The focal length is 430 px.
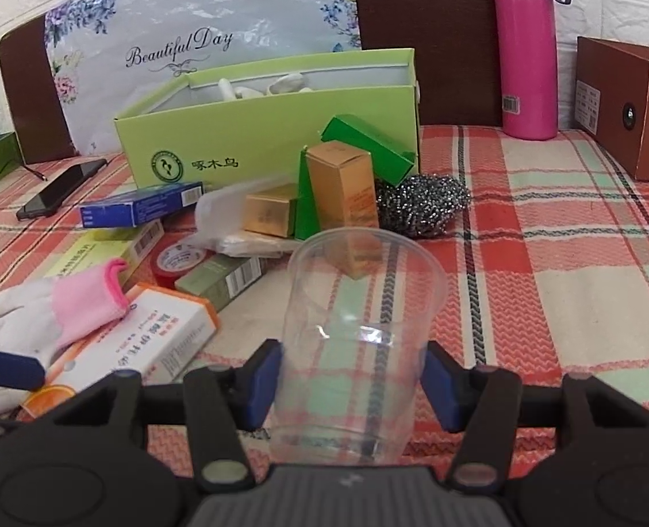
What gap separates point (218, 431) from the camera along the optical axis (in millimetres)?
70

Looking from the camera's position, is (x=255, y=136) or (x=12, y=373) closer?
(x=12, y=373)

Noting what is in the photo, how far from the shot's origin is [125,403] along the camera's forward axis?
0.077 metres

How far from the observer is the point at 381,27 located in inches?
16.62

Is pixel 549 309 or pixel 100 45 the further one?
pixel 100 45

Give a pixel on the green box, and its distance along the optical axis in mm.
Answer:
(267, 131), 334 mm

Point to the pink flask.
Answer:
[524, 45]

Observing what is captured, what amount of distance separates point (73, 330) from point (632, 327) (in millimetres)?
323

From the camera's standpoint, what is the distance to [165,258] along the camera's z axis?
0.914 feet

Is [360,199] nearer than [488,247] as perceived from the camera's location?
Yes

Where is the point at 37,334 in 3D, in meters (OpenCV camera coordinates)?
(-0.184, 0.047, 0.226)

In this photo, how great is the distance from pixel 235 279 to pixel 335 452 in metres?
0.164

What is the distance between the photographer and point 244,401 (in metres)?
0.096

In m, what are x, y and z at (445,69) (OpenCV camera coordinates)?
(0.135, -0.220, 0.435)

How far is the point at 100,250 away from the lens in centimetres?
29.3

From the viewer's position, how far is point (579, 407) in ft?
0.232

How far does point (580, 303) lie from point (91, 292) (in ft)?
0.959

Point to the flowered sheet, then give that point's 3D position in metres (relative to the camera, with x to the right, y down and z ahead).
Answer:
[211, 16], at (-0.143, -0.299, 0.448)

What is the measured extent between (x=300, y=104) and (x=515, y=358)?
0.237 m

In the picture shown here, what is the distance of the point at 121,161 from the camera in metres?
0.511
